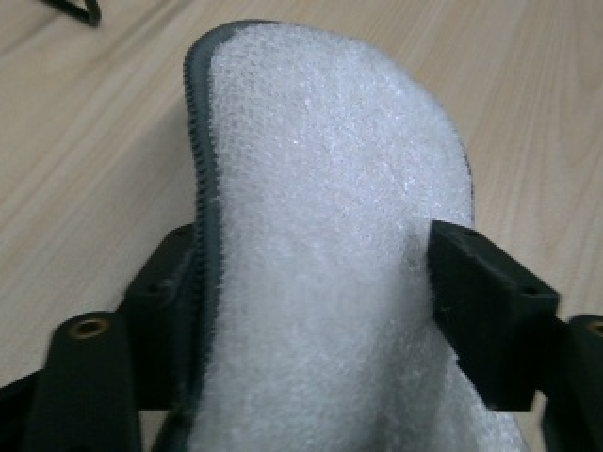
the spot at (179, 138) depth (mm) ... 137
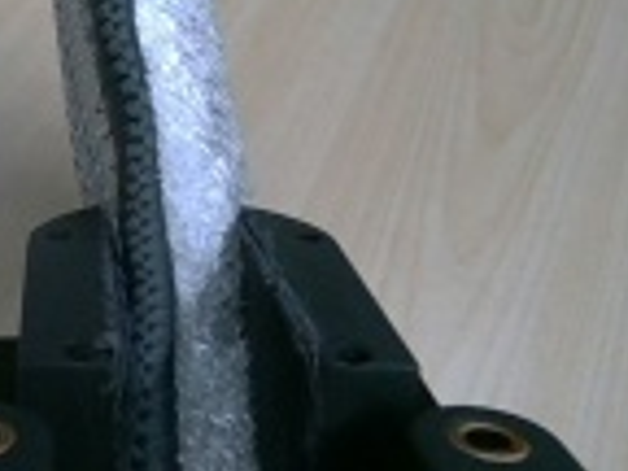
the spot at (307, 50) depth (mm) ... 251
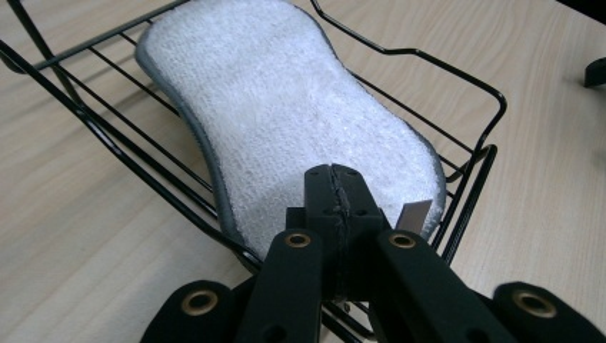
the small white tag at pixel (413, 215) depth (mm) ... 96
